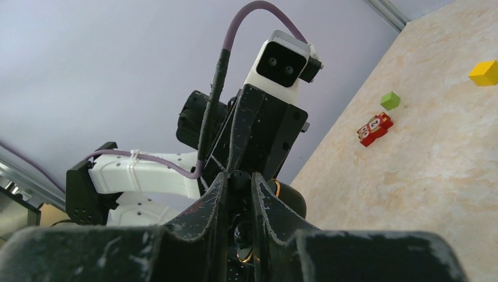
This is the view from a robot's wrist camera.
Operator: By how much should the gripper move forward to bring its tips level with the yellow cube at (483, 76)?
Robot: 0.222 meters
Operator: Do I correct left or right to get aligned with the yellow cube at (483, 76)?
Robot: right
